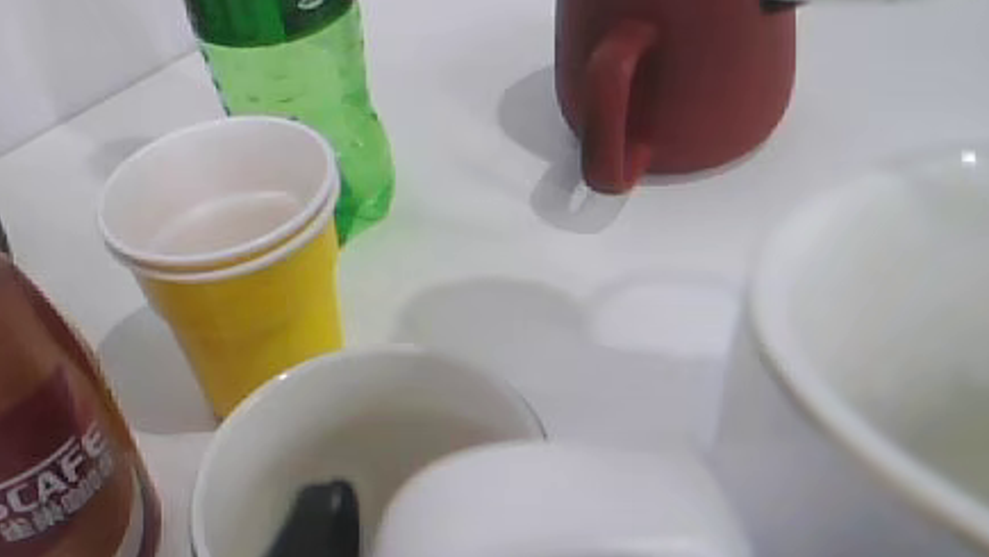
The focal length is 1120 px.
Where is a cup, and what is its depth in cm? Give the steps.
Position in the image: (674, 67)
Opposite edges: (555, 51), (794, 51)
Size in the image = 794 − 555 = 239 px
Actual size ≈ 8.7 cm
Depth = focal length × actual size / size in the image = 1120 × 8.7 / 239 = 40.8 cm
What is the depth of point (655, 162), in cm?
42.9
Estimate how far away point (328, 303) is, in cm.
34.7
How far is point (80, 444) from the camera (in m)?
0.29
